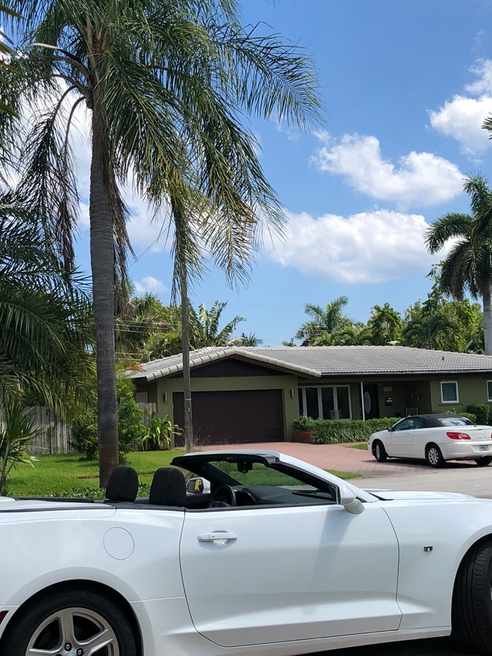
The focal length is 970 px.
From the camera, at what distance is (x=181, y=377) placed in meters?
39.9

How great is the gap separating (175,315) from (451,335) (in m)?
17.4

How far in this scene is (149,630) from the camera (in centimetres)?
540

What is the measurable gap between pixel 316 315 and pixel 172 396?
33146 millimetres

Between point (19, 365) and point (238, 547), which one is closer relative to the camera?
point (238, 547)

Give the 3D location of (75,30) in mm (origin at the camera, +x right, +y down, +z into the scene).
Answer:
(-2323, -4062, 13043)

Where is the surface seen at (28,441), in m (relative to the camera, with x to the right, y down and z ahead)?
(-2.28, 1.19, 10.04)

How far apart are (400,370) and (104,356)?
30670mm

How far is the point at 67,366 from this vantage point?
44.0 feet

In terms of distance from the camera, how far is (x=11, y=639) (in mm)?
4996

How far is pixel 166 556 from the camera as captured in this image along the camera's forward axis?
5535mm

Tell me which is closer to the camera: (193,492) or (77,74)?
(193,492)

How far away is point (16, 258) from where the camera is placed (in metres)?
13.3

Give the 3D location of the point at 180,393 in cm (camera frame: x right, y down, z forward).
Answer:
(-272, 271, 3999)

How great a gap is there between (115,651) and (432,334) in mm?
57120

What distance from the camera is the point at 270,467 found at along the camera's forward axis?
643 cm

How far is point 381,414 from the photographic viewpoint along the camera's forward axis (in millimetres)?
45538

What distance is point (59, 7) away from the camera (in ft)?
41.3

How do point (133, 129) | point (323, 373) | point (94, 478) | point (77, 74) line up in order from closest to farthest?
point (133, 129) → point (77, 74) → point (94, 478) → point (323, 373)

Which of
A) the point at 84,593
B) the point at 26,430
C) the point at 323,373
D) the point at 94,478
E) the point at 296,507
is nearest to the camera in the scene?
the point at 84,593

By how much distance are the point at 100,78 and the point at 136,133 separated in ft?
3.70

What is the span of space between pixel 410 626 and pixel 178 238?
6.50 m

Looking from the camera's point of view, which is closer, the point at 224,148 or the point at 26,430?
the point at 26,430
